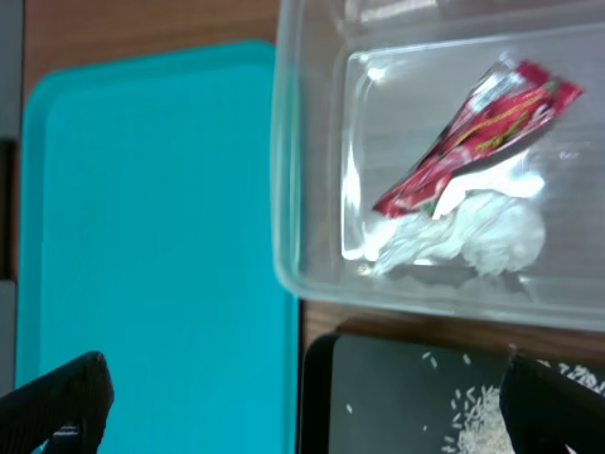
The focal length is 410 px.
in the picture how much farther away the spot at <369, 337> is than the red wrapper seen at <478, 126>
5 cm.
What distance is the spot at <329, 87> from the camera at?
32 cm.
What distance is the spot at <388, 313> from the camera at?
31 cm.
distance camera the spot at <495, 289>
28 cm.
Between the spot at <482, 221> and the spot at <64, 225>, which is at greater depth?
The spot at <64, 225>.
Work out how far the spot at <482, 221> is from the spot at <369, 337>.
12 cm.
Under 20 cm from the camera, the spot at <497, 361>? Yes or no?
No.
